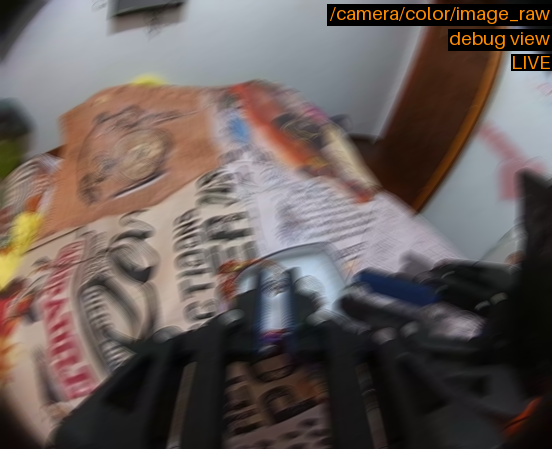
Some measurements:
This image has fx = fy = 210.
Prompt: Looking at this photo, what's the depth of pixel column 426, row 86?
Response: about 120.9 centimeters

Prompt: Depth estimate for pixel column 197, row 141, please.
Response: about 36.4 centimeters

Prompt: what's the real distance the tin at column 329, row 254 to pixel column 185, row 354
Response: about 13.9 centimeters

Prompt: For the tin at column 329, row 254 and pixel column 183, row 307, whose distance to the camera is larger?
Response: the tin at column 329, row 254

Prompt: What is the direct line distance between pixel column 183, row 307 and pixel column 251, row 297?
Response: about 8.5 centimeters

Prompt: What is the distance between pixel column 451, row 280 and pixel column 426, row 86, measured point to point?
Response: about 202.9 centimeters

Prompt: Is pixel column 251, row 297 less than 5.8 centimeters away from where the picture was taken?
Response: no

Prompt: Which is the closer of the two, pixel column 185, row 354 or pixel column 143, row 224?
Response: pixel column 185, row 354

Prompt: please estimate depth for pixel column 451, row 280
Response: about 10.3 centimeters

